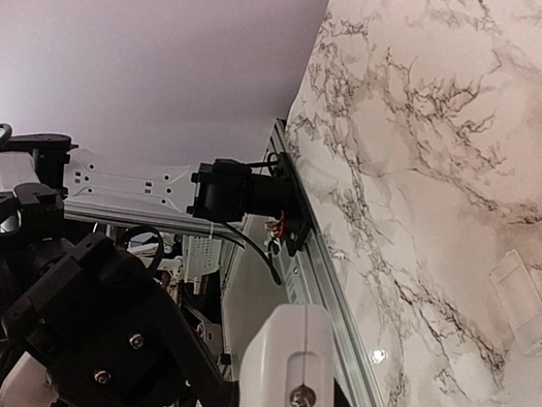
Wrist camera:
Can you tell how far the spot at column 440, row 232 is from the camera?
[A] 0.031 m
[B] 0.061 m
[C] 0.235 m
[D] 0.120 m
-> C
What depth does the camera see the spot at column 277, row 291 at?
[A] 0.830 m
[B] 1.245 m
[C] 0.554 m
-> C
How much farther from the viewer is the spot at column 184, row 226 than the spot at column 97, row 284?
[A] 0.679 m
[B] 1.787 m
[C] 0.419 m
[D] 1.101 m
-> A
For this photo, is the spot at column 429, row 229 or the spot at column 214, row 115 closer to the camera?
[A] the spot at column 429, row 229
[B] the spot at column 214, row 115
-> A
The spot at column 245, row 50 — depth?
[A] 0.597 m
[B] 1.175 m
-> A
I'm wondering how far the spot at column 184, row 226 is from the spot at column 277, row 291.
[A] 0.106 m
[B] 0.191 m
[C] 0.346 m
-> C
